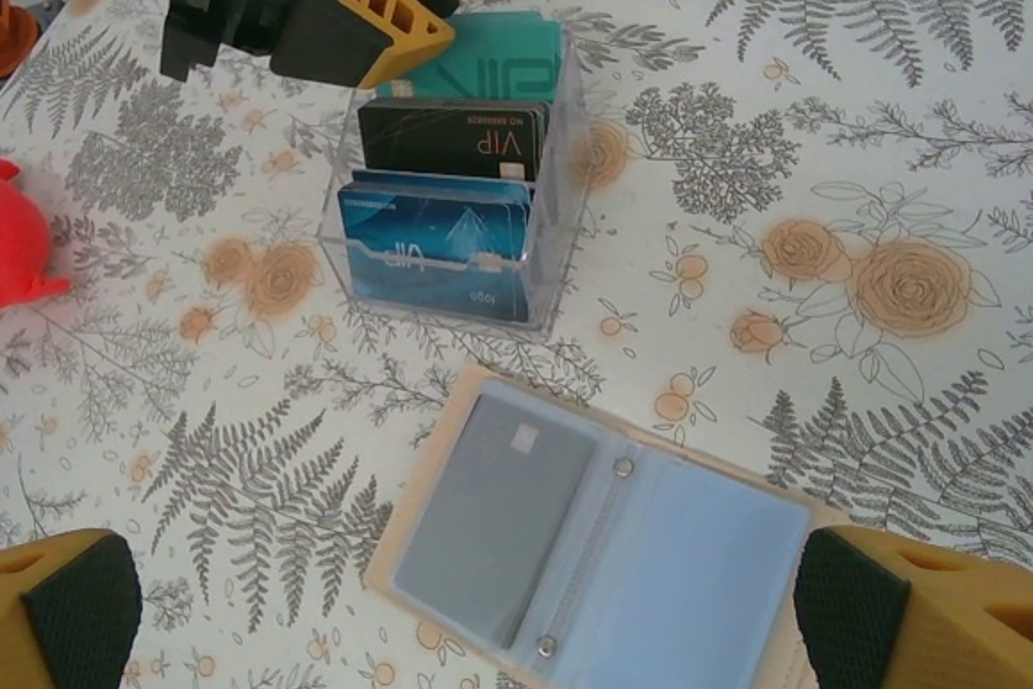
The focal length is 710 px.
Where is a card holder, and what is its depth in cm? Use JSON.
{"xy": [677, 597], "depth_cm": 24.8}
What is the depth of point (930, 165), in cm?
27.8
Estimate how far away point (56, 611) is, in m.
0.077
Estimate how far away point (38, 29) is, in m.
0.641
